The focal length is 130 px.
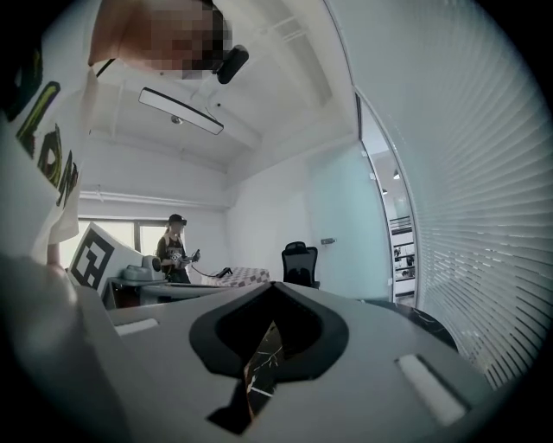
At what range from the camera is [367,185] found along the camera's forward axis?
1.52 metres

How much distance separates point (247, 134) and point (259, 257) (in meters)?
2.49

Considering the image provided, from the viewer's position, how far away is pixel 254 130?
246.4 centimetres

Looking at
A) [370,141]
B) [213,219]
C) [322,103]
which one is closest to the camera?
[370,141]

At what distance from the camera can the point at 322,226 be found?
1.83m

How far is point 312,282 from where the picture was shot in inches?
58.40

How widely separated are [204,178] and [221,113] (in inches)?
56.76

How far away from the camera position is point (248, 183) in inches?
106.13

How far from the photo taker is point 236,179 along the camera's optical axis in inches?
115.52

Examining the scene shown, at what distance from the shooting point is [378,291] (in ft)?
4.52

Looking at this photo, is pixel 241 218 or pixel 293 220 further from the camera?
pixel 241 218

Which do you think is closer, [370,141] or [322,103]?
[370,141]

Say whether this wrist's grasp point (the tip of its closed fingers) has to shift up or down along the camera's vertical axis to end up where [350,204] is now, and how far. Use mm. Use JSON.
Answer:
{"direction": "up", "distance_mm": 252}

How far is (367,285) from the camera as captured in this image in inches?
57.37

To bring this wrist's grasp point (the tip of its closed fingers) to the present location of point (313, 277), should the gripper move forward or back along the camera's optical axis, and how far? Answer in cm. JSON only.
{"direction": "forward", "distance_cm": 141.9}

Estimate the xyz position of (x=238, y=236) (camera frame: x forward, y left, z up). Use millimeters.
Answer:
(2794, 811, -383)

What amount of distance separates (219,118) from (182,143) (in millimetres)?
1015

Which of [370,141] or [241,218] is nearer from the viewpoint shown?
[370,141]

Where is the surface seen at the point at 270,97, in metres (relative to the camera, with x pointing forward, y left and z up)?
(1.785, 0.100, 2.126)

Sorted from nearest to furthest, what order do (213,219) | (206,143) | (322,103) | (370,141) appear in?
(370,141), (322,103), (206,143), (213,219)

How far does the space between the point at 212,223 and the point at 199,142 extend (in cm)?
182.6

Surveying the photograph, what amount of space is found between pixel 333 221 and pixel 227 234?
7.727 ft

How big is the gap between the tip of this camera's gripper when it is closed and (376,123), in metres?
1.29

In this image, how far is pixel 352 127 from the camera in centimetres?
156.7

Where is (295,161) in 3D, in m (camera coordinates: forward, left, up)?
(2.105, -0.344, 0.987)

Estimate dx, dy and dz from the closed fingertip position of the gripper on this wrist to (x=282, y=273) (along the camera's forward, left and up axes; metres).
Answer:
(2.057, -0.117, -0.895)

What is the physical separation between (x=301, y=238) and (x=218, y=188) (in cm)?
228.4
